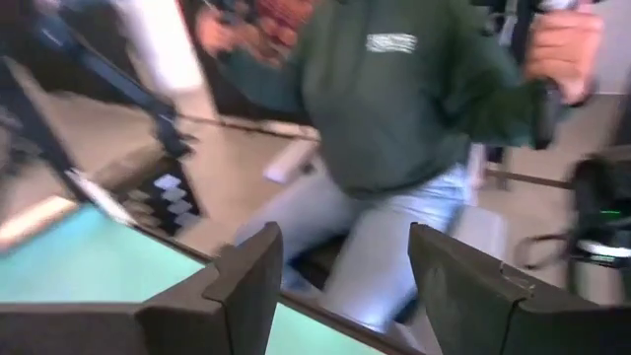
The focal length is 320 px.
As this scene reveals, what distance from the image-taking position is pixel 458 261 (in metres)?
0.076

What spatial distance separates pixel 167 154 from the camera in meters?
0.854

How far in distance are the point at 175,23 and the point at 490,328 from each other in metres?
4.453

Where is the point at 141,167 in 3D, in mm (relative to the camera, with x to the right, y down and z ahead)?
(-453, -34, 813)

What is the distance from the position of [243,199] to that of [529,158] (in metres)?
2.002

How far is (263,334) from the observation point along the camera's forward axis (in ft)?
0.278

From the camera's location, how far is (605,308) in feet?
0.138

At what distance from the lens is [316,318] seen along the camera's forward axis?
0.428 m

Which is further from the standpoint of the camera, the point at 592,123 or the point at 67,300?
the point at 592,123

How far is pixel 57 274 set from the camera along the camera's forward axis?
551 mm

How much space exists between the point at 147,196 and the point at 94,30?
12.049ft

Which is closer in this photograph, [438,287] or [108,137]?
[438,287]

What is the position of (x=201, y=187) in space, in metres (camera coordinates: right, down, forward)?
(-0.849, 0.054, 2.320)

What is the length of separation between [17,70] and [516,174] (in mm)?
2401

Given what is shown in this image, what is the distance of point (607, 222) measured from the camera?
0.390 meters

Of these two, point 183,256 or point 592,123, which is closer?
point 183,256

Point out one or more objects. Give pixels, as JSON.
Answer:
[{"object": "green sweatshirt", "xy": [395, 89]}]

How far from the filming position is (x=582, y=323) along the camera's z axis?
0.147 feet
